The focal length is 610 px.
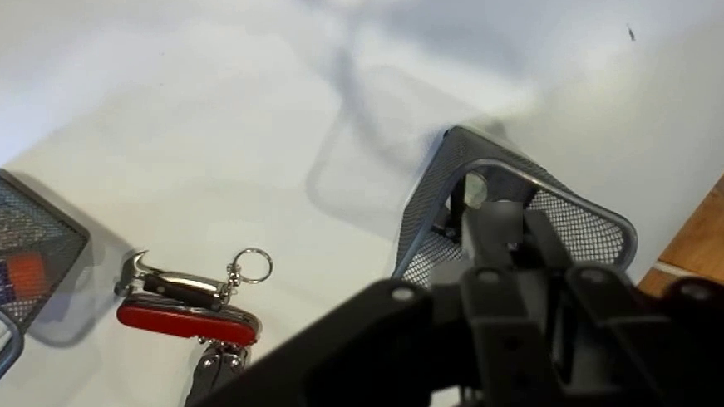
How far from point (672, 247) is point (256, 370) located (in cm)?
131.3

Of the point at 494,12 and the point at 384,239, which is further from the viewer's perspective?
the point at 384,239

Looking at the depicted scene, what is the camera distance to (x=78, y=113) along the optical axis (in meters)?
0.374

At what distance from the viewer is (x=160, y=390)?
455 mm

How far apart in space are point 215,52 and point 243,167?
7.1 centimetres

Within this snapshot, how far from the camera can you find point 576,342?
0.121m

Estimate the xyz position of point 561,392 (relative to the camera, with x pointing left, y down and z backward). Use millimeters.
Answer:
(-29, 28, -88)

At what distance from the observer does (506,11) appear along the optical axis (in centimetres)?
34.5

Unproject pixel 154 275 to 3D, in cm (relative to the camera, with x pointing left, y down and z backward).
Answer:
(13.5, 4.7, -40.7)

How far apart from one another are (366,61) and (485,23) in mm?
72

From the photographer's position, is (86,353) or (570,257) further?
(86,353)

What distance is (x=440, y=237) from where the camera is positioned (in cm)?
37.9

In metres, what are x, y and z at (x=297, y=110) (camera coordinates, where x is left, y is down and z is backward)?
(0.039, -0.057, -0.369)

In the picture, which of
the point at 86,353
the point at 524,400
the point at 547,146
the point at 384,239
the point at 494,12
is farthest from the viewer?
the point at 86,353

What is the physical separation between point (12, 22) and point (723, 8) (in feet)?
1.339

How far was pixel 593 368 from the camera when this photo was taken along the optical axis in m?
0.108

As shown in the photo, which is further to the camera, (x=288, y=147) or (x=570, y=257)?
(x=288, y=147)

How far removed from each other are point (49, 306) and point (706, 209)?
118.8cm

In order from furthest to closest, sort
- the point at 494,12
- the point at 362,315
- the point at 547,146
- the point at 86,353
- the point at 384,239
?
the point at 86,353 > the point at 384,239 > the point at 547,146 > the point at 494,12 > the point at 362,315

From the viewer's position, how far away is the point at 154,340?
1.436 feet

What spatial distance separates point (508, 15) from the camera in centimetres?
34.6

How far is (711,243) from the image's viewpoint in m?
1.221

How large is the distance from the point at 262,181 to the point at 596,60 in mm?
217
